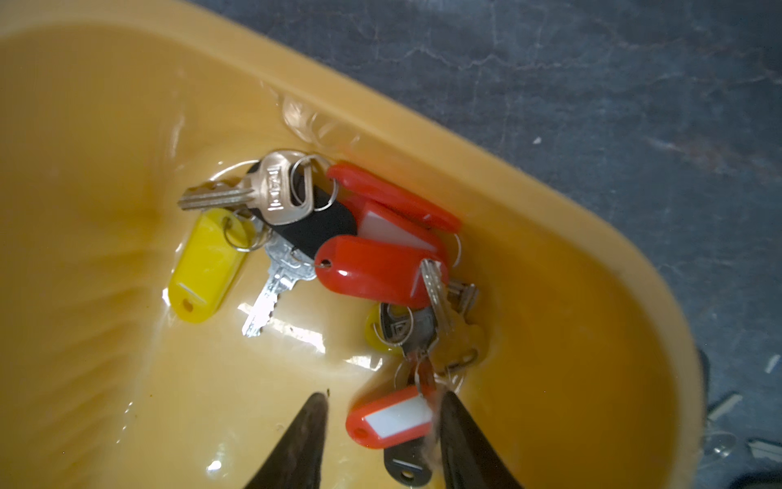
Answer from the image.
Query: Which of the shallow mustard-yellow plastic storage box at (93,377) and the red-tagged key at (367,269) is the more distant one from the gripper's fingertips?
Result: shallow mustard-yellow plastic storage box
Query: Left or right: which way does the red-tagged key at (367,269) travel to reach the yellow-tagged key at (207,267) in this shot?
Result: left
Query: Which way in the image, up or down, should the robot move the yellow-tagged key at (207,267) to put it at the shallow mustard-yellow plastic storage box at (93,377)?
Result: down
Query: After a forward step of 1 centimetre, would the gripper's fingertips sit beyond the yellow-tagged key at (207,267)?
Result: Nope
